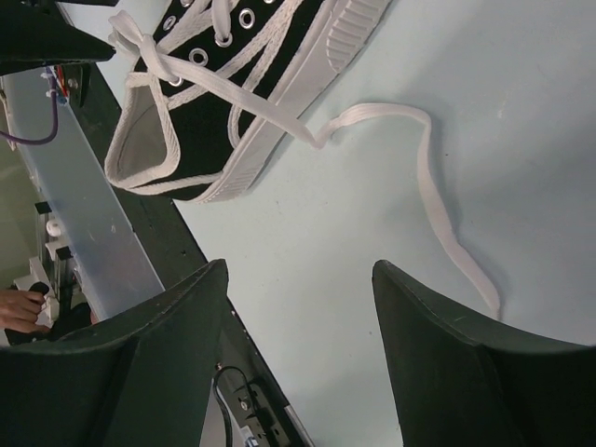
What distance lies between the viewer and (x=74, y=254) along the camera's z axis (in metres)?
0.763

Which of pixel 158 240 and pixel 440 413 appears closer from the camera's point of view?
pixel 440 413

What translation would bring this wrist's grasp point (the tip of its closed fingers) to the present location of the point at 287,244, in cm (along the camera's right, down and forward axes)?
(-1.0, -0.3, 12.3)

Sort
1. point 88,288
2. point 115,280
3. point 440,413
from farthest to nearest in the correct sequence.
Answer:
point 88,288, point 115,280, point 440,413

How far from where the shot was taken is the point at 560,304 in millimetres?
156

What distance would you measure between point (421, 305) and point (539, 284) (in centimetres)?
9.9

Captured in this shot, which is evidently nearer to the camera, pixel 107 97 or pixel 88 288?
pixel 107 97

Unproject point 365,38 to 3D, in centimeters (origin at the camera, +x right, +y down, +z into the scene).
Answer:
(3.1, -9.2, 17.8)

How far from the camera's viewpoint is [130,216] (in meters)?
0.470

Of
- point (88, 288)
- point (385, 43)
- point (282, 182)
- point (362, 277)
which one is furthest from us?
point (88, 288)

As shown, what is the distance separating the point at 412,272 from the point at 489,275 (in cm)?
4.1

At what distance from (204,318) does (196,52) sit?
12.8 centimetres

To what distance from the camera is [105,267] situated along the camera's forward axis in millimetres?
626

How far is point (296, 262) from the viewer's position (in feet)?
0.889

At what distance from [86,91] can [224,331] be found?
1.166 feet

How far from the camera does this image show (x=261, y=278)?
30.9 centimetres

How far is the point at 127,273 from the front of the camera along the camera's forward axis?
1.808 feet

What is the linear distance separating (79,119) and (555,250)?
22.55 inches

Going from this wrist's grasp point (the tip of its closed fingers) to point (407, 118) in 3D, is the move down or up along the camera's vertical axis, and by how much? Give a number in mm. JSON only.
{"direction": "up", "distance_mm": 70}

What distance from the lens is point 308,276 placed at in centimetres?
26.6

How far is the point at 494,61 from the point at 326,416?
278 mm

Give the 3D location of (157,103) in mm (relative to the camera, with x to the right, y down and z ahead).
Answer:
(-75, -63, 188)

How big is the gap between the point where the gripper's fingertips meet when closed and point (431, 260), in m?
0.083

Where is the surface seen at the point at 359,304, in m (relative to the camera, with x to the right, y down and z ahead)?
(0.038, 0.051, 0.238)

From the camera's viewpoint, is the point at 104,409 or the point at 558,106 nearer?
the point at 104,409

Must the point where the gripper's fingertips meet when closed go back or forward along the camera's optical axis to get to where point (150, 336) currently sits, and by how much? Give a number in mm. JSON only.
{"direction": "back", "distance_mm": 73}

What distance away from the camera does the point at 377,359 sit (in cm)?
24.1
